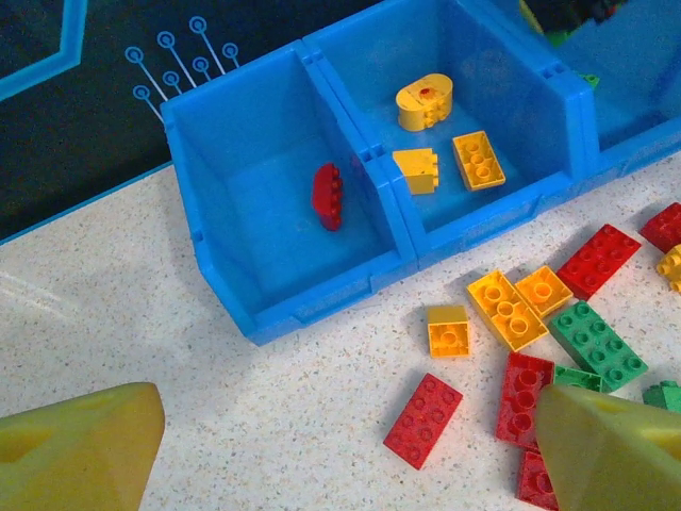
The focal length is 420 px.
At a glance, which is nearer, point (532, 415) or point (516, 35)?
point (532, 415)

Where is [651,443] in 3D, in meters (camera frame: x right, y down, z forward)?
(0.050, 0.030, 0.066)

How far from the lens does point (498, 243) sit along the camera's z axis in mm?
380

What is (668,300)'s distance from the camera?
0.327 meters

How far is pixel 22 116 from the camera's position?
1.427 feet

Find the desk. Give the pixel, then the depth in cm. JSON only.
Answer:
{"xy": [213, 373], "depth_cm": 38.0}

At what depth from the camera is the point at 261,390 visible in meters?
0.363

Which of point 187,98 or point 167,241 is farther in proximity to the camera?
point 167,241

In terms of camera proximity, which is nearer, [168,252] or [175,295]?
[175,295]

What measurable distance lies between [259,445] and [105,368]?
181mm

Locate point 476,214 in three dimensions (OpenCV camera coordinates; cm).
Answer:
(11.0, -3.3, 33.6)

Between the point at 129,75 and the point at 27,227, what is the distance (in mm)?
266

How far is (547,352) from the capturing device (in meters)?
0.328

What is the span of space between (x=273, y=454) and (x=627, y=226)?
361 mm

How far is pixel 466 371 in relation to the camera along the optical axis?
335 millimetres

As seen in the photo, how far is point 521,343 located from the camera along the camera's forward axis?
32.1 centimetres

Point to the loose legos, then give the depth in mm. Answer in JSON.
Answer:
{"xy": [511, 309], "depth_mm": 332}

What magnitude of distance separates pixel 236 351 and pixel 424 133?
11.80 inches

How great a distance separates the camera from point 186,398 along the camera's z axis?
14.71 inches
